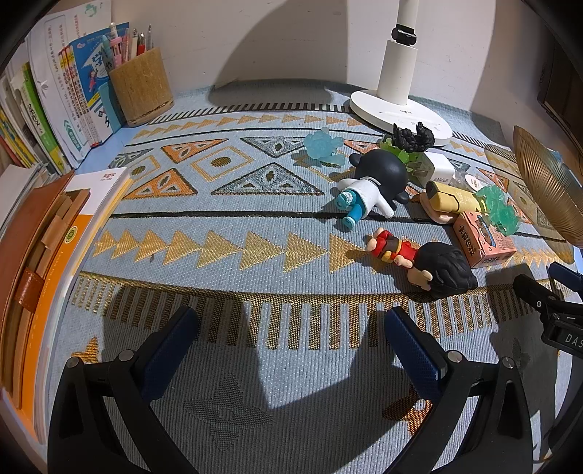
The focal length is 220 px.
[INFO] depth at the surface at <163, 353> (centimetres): 7.1
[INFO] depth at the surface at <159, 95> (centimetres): 26.2
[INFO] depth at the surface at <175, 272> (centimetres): 12.7
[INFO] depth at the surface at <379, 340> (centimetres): 10.4
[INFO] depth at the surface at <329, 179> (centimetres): 17.5
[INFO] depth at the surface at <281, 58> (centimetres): 27.9
